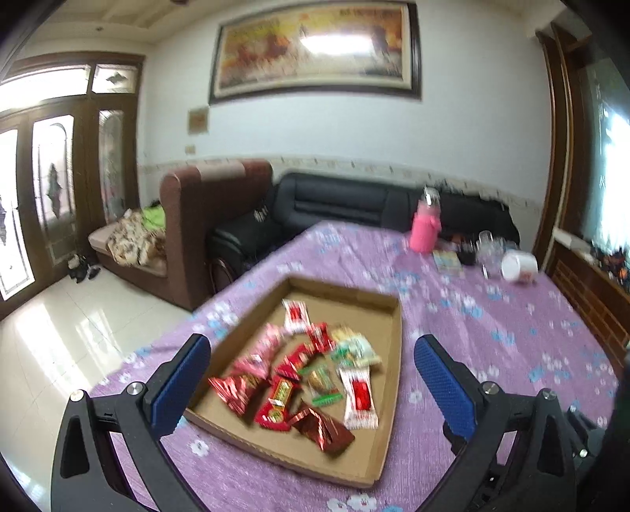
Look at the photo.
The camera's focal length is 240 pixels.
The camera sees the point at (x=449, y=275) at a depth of 0.55 m.
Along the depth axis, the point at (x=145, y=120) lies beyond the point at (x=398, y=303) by 1.78 m.
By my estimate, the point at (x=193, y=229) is 1.27 m from the camera.
